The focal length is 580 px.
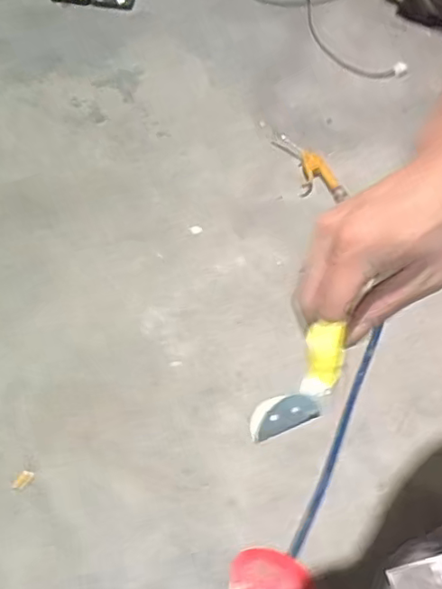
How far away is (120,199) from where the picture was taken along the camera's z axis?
1227 mm

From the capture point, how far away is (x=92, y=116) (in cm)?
136.3

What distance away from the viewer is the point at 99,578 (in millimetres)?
752

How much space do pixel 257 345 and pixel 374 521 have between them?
13.47 inches

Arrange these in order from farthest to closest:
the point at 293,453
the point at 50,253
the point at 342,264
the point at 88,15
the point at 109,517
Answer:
the point at 88,15, the point at 50,253, the point at 293,453, the point at 109,517, the point at 342,264

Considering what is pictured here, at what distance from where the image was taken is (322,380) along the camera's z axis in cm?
34.3

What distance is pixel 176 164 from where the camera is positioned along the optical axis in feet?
4.327

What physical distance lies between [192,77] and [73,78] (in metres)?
0.297

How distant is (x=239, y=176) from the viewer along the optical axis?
130.3cm

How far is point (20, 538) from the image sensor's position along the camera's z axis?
2.507 feet

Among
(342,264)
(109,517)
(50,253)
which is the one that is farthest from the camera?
(50,253)

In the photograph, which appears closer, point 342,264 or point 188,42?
point 342,264

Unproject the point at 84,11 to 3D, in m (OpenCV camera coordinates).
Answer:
(-0.371, -0.766, 1.581)

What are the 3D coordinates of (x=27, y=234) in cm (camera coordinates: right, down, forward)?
(-38.0, -11.7, 112.0)

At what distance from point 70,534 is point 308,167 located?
921mm

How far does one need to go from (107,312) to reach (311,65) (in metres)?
0.987

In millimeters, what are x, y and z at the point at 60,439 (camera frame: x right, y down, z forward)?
(-247, 224, 866)

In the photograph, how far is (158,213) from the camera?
3.981ft

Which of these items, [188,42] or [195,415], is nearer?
[195,415]

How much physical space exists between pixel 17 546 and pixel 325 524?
434 mm

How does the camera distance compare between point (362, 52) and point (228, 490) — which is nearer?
point (228, 490)

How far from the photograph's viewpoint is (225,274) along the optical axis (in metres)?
1.114

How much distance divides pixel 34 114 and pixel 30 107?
0.025 metres
